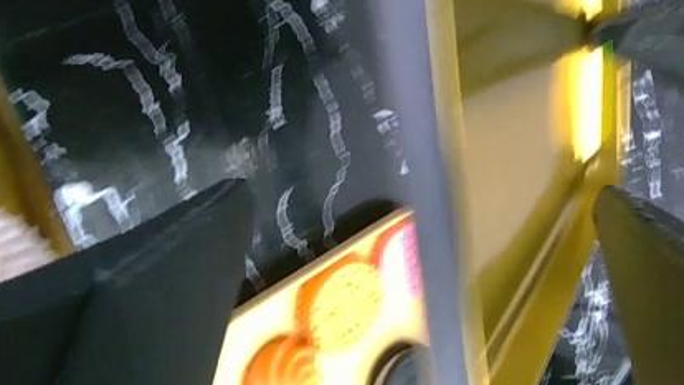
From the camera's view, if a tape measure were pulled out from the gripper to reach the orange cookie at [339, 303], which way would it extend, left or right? Left.
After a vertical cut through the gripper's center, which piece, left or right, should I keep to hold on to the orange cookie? Left.
